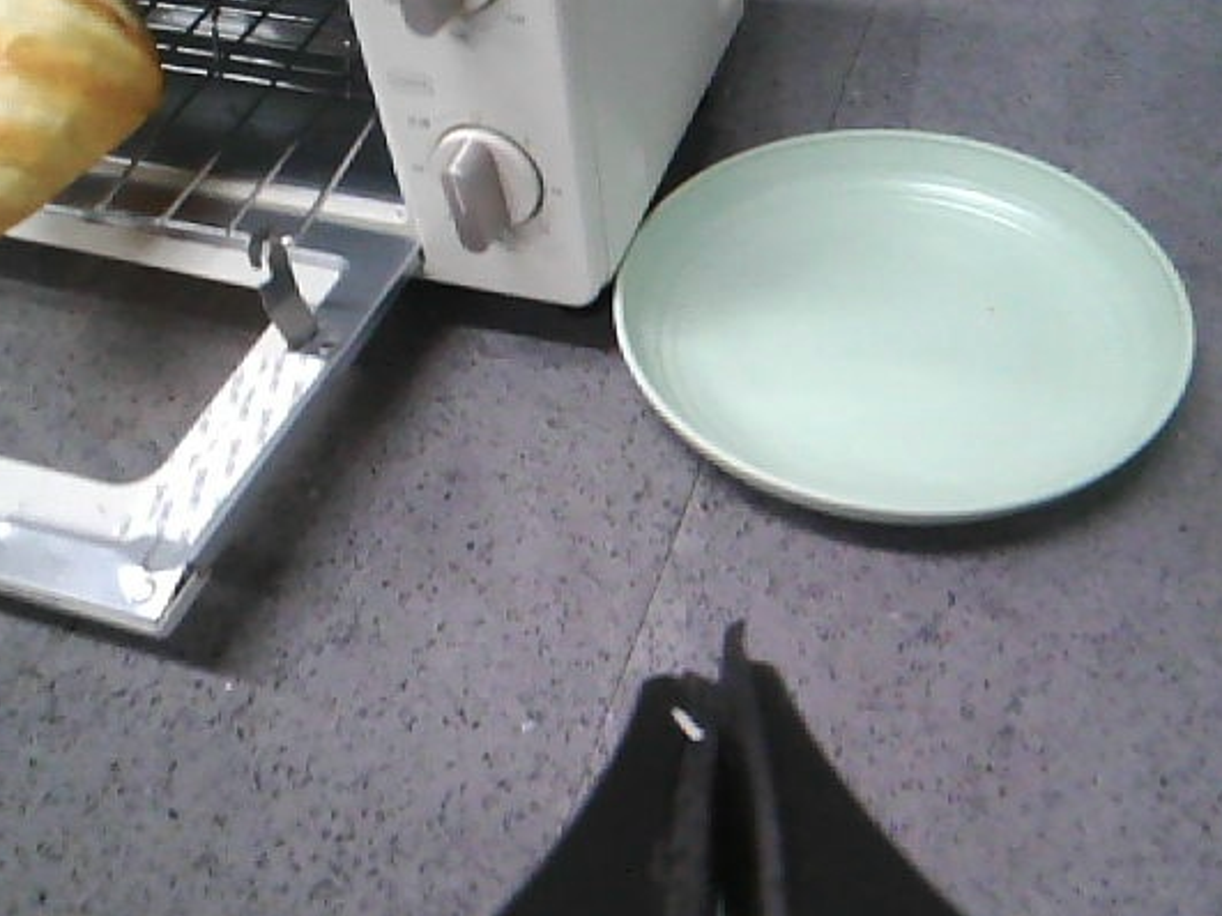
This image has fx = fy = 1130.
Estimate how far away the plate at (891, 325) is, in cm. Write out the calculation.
Actual size ≈ 19.1 cm
Edges: (617, 327), (1193, 327)
Size in pixels = 1193 - 617 = 576 px
Depth = focal length × actual size / size in pixels = 1130 × 19.1 / 576 = 37.5 cm
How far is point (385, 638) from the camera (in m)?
0.34
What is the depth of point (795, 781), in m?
0.09
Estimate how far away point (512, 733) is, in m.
0.32
